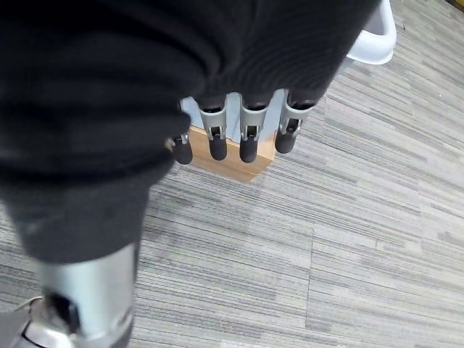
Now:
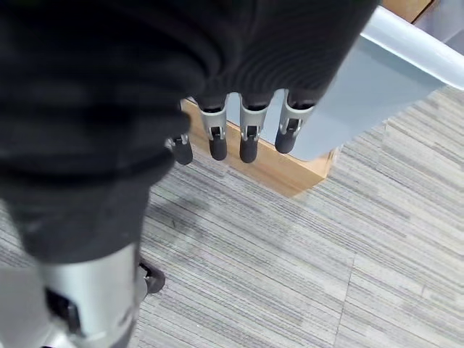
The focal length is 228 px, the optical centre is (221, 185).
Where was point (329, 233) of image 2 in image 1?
[288, 209]
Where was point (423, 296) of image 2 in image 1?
[377, 248]
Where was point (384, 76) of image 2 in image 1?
hidden
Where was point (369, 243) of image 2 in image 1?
[324, 211]
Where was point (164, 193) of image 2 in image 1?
hidden
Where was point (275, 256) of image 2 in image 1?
[242, 241]
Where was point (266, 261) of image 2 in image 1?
[234, 248]
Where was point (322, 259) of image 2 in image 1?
[285, 234]
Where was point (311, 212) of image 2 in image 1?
[269, 193]
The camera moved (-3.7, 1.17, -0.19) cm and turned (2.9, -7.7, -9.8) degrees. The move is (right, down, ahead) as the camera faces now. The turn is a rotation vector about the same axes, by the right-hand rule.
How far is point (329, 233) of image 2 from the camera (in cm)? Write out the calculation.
In image 1: (288, 209)
Lens distortion: small
Without the rotation = (288, 209) rotated by (-2.9, 7.7, 9.8) degrees = (317, 237)
Disparity in x = 317 - 329 = -12 px
Pixels from centre = 317 - 221 = 96 px
Depth = (focal length * move right - pixels from centre * move ahead) / disparity = (228 * (-3.7) - 96 * (-0.19)) / (-12) = (-843.6 - (-18.24)) / (-12) = -825.36 / (-12) = 68.8 cm
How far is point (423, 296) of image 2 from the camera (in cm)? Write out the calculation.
In image 1: (377, 248)
Lens distortion: small
Without the rotation = (377, 248) rotated by (-2.9, 7.7, 9.8) degrees = (414, 300)
Disparity in x = 414 - 423 = -9 px, too small to triangulate
Depth by eye: about 70.3 cm
